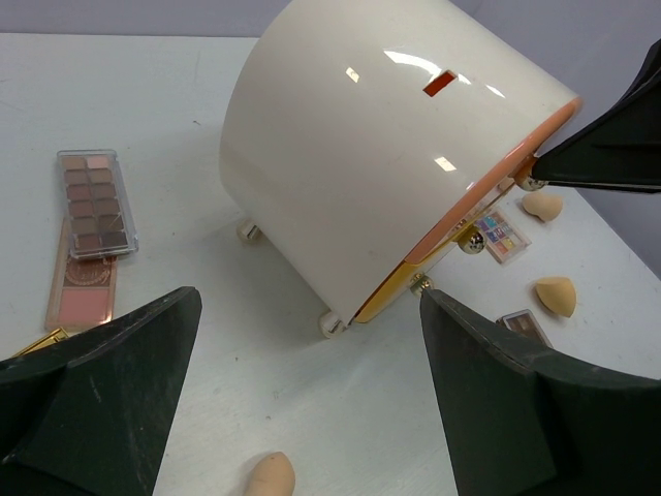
- Give me the range from the camera to pixel column 295, row 422.
- 33.6 centimetres
- From this vantage point, how far off is pixel column 29, row 171?
- 37.7 centimetres
- Depth estimate for pixel column 240, row 228, please.
- 41.8 centimetres
- Tell me which of pixel column 107, row 184 and pixel column 132, row 24 sits nearer to the lens.
- Pixel column 107, row 184
- Does pixel column 414, row 200 fall at a range of less than 40 centimetres from the camera?
- Yep
